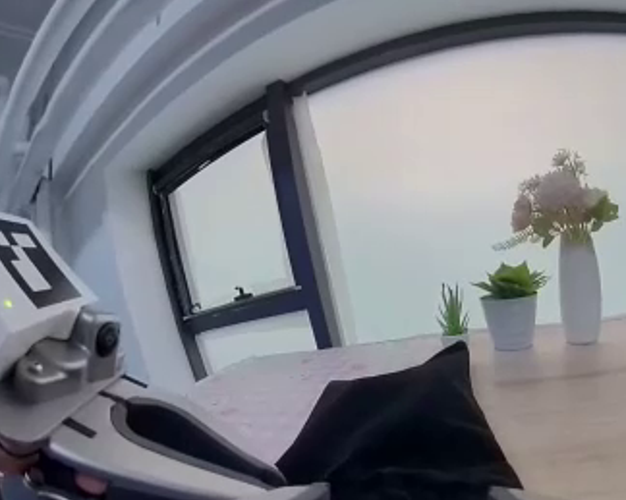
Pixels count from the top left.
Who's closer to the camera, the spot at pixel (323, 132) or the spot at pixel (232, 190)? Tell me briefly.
It's the spot at pixel (323, 132).
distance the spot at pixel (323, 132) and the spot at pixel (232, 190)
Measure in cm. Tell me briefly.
I'd say 52 cm.
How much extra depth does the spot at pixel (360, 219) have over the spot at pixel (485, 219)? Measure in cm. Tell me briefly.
Estimated 26 cm.
